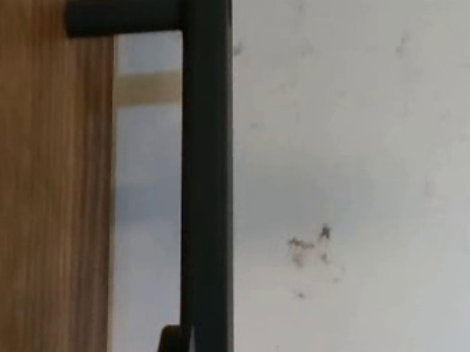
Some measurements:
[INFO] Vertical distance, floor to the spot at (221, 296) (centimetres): 7.2
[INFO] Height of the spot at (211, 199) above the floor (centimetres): 7.4
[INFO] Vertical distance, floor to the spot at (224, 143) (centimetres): 7.1
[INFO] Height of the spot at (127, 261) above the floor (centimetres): 0.0
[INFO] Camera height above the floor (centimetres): 31.4
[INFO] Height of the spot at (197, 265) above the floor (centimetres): 7.5
